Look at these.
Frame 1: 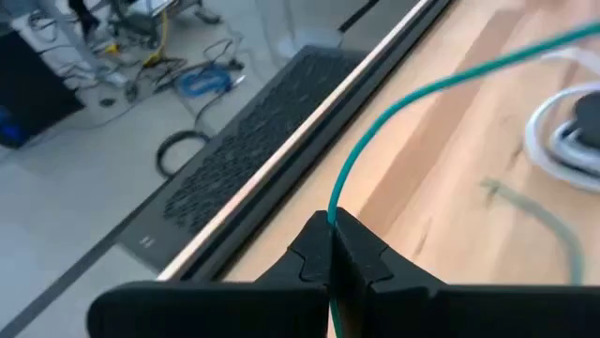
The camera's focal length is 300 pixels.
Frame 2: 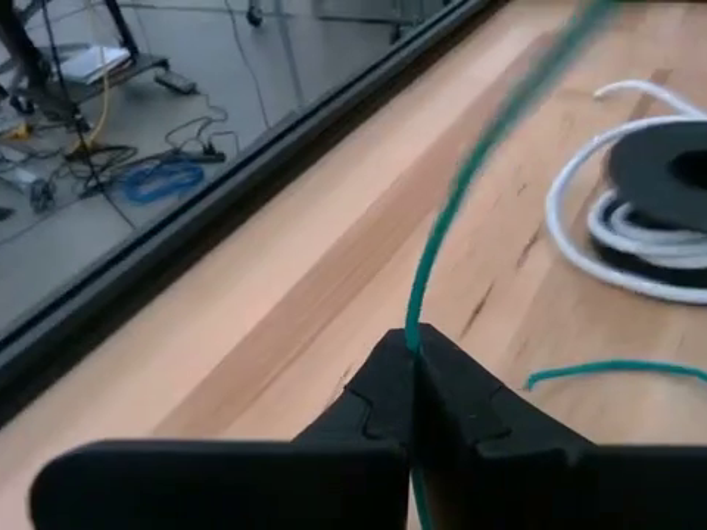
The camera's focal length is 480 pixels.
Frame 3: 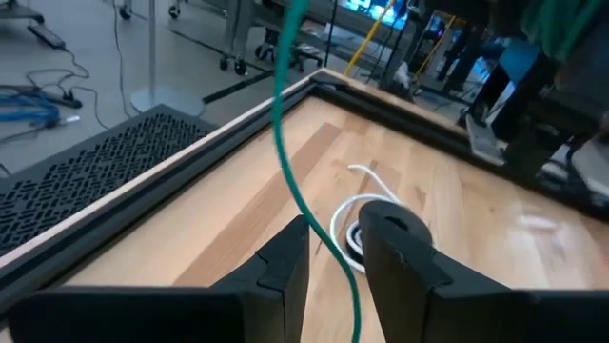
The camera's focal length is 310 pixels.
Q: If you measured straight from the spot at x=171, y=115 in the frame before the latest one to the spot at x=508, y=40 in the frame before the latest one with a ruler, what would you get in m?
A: Roughly 2.147 m.
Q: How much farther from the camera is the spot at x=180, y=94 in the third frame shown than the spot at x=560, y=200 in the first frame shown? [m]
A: 1.726 m.
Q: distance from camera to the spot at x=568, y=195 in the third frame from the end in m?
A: Roughly 0.198 m.
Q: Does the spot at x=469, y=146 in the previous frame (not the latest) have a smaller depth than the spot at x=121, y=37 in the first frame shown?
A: Yes.
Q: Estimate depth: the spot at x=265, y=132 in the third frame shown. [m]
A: Roughly 0.394 m.
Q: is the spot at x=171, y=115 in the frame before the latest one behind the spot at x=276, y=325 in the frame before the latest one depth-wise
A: Yes.
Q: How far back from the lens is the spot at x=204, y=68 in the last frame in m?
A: Roughly 2.391 m.
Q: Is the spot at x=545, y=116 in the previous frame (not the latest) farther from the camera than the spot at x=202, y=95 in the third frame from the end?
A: No.
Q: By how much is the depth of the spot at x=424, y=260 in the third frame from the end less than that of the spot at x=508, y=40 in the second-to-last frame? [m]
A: 0.157 m.
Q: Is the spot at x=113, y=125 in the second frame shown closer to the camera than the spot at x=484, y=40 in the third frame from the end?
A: No.
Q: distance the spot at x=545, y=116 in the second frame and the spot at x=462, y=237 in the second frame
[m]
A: Roughly 0.111 m.
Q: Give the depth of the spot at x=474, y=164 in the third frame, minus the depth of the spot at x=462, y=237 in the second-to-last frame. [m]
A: 0.292 m.
